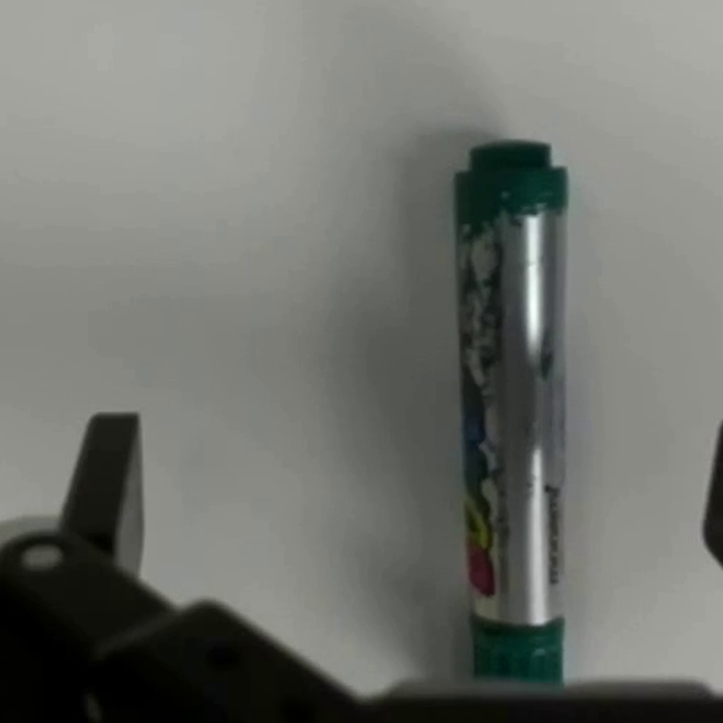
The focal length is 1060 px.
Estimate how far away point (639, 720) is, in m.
0.093
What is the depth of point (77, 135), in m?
0.206
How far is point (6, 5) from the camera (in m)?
0.204
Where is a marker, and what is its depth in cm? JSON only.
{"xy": [516, 412], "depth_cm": 18.9}
